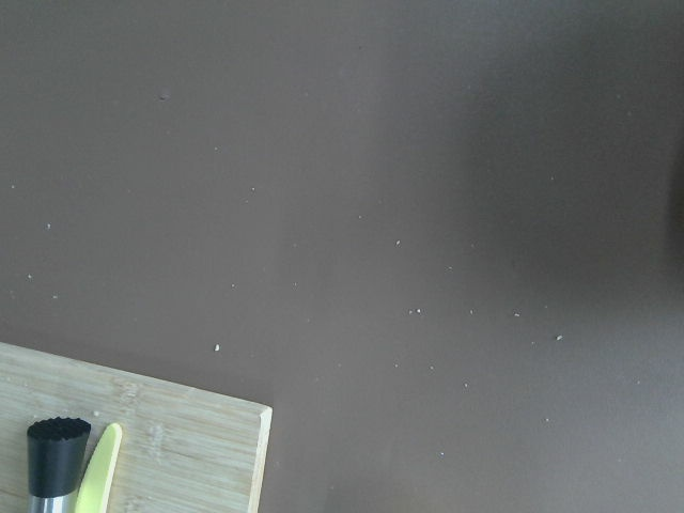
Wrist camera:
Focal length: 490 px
Q1. Based on this photo, what's the distance between point (x=359, y=273) and point (x=320, y=298) (centimeters)?
A1. 2.8cm

Q2. Which is closer: point (x=568, y=457), point (x=264, y=96)?
A2. Point (x=568, y=457)

Q3. How far is point (x=271, y=186) from where the picture was taken (centimeters)?
A3. 29.7cm

Q4. Checking: how far is point (x=320, y=298) from my camera right now (centimeters)?
A4. 29.0cm

Q5. How far away from the viewer does point (x=351, y=294) sit (centimeters)?
A5. 28.6cm

Q6. Quick sanity check: point (x=359, y=273) more than 20cm out from the camera? Write 1 for yes and 0 for no.
A6. 1

Q7. What's the distance between point (x=568, y=457) and point (x=285, y=478) (centimeters)?
A7. 15.7cm

Q8. Looking at this photo, what's the depth of point (x=285, y=478) (centimeters)?
A8. 29.1cm

